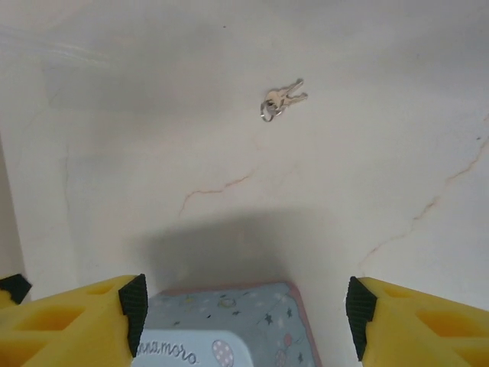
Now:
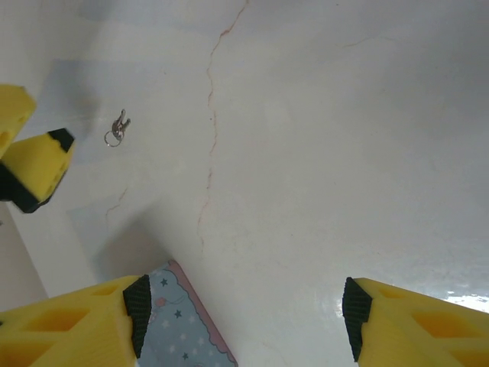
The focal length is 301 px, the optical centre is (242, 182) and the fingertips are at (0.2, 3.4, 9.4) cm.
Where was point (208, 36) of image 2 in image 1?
out of view
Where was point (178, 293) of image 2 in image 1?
[300, 328]
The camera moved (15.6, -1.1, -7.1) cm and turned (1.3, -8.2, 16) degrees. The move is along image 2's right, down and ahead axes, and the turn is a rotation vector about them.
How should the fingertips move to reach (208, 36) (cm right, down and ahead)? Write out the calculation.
In image 1: out of view, so can't triangulate
Depth: about 19.2 cm
Right of the camera = (x - centre x) * depth / focal length = (208 - 242) * 19.2 / 301 = -2.2 cm
Down from the camera = (y - centre y) * depth / focal length = (36 - 182) * 19.2 / 301 = -9.3 cm
From the fingertips = (right, down, depth) - fingertips = (-2.2, -9.3, 19.2) - (0.2, 3.4, 9.4) = (-2.4, -12.7, 9.8) cm
Is that point where the fingertips would close? no
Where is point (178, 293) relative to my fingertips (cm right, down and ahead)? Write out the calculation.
In image 1: (300, 328)
Lens distortion: small
Corrected for the turn = (300, 328) rotated by (-1.3, 8.2, -16) degrees = (389, 315)
Disparity in x = 389 - 178 = 211 px
Pixels from centre = 389 - 242 = 147 px
Depth = (focal length * move right - pixels from centre * move ahead) / disparity = (301 * 15.6 - 147 * (-7.1)) / 211 = (4695.6 - (-1043.7)) / 211 = 5739.3 / 211 = 27.2 cm
Right of the camera = (x - centre x) * depth / focal length = (178 - 242) * 27.2 / 301 = -5.8 cm
Down from the camera = (y - centre y) * depth / focal length = (293 - 182) * 27.2 / 301 = 10.0 cm
From the fingertips = (right, down, depth) - fingertips = (-5.8, 10.0, 27.2) - (0.2, 3.4, 9.4) = (-6.0, 6.6, 17.8) cm
Is that point where the fingertips would close? no
